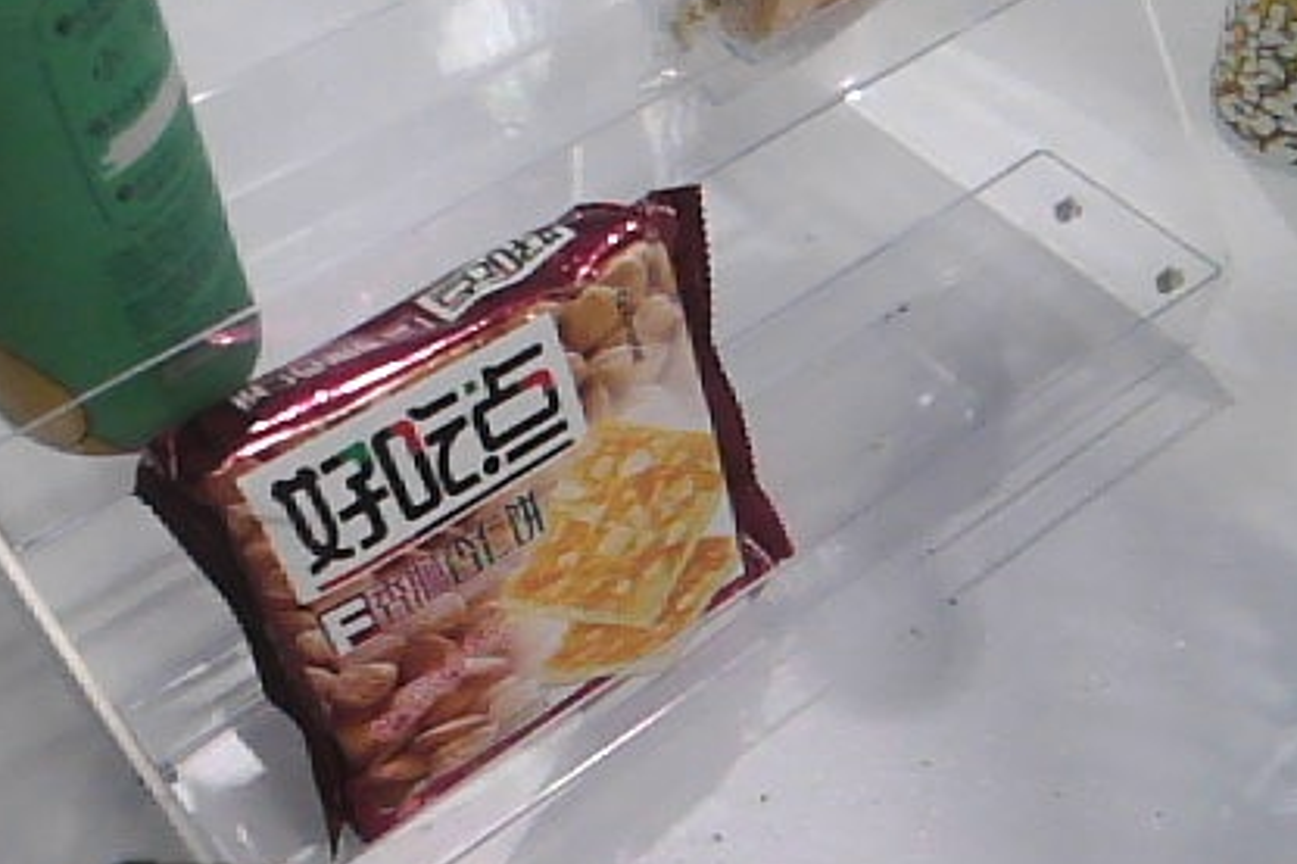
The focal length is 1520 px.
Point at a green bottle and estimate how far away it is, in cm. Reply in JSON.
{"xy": [4, 95], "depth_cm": 27.8}
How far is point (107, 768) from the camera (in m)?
0.42
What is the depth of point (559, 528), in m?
0.37
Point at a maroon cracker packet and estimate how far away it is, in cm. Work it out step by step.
Position in the image: (459, 519)
Edges: (251, 644), (724, 378)
Apparent span = sqrt((724 - 251)**2 + (644 - 378)**2) = 543 px
Real span ~ 13.6 cm
Depth = focal length * real span / apparent span = 1520 * 13.6 / 543 = 38.1 cm
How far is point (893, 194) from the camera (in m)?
0.55
